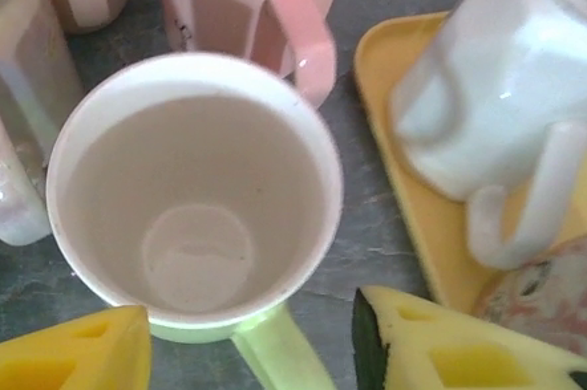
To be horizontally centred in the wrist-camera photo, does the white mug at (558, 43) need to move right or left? left
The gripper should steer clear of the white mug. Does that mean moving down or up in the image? down
